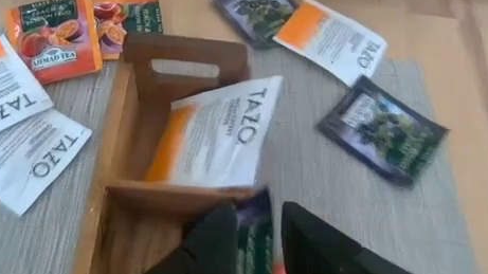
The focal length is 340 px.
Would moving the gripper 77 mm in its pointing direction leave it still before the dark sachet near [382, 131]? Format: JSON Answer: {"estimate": true}
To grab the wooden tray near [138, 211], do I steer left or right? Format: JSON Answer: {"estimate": "left"}
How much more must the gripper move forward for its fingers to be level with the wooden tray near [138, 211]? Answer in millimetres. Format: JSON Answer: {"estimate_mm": 80}
